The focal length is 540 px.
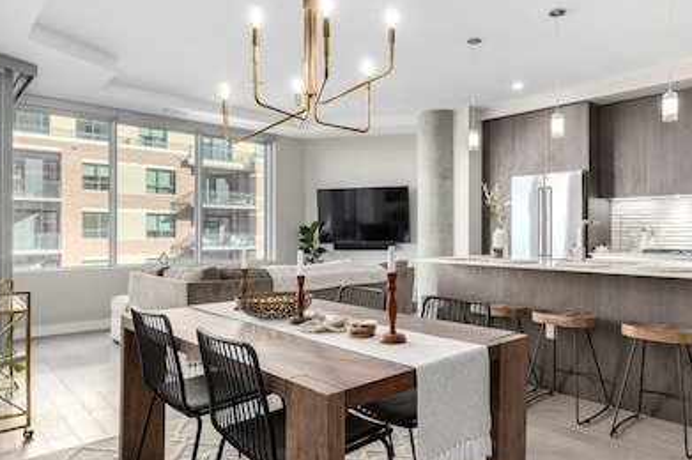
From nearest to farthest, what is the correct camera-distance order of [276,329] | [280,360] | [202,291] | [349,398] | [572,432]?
[349,398] → [280,360] → [276,329] → [572,432] → [202,291]

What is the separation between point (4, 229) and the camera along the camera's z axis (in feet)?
16.8

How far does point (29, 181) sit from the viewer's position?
6715mm

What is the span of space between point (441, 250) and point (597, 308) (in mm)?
3461

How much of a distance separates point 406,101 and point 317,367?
17.7 feet

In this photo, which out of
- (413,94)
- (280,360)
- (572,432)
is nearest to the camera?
(280,360)

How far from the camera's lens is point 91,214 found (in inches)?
281

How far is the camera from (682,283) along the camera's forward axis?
3114 millimetres

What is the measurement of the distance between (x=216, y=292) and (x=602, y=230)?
4.28 metres

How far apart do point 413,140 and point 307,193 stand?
6.59 feet

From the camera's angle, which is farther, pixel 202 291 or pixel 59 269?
pixel 59 269

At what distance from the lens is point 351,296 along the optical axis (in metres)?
3.56

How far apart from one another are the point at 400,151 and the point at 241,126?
2.35 metres

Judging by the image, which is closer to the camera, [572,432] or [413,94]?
[572,432]

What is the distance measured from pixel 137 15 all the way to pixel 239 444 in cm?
357

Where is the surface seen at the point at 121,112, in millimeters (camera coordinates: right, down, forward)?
(-2741, -1469, 7251)

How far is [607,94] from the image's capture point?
5.47m

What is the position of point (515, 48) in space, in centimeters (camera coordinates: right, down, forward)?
(153, -162, 466)

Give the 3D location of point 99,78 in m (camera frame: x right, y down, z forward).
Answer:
(-2.38, -1.50, 5.79)

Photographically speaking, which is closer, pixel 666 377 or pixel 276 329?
pixel 276 329

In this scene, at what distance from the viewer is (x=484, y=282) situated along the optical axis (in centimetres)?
439

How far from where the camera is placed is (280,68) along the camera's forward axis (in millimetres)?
5621

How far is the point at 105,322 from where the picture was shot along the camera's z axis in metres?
6.97
